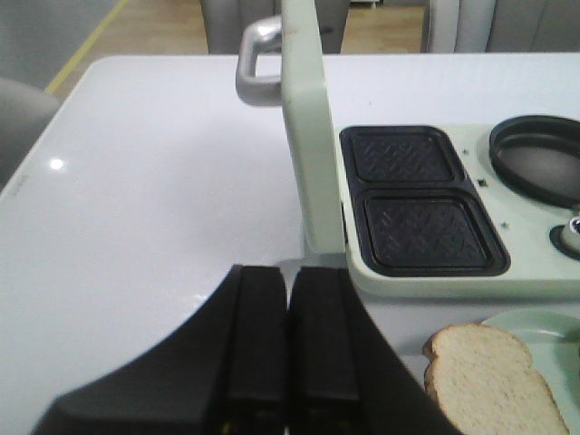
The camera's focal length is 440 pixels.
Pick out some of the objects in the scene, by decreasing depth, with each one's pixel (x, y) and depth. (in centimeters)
- breakfast sandwich maker: [413, 210], 46.7 cm
- light green plate: [552, 339], 41.3 cm
- bread slice: [481, 377], 36.2 cm

